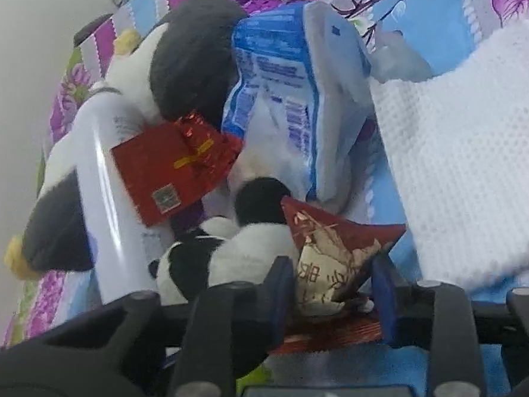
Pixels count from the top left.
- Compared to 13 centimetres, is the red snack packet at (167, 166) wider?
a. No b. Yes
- a
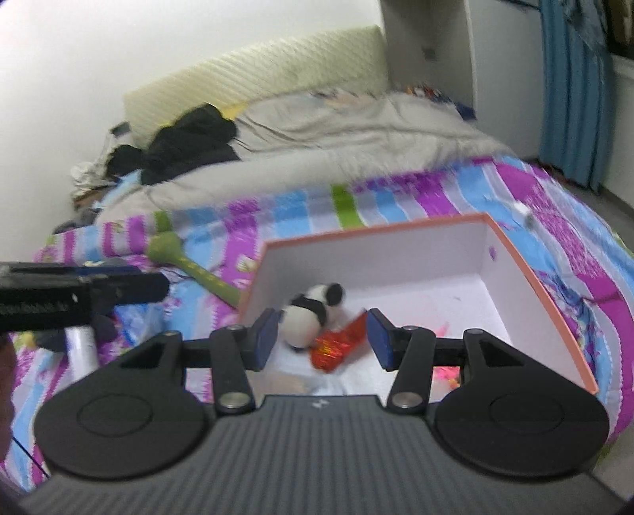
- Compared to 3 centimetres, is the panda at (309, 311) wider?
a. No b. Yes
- b
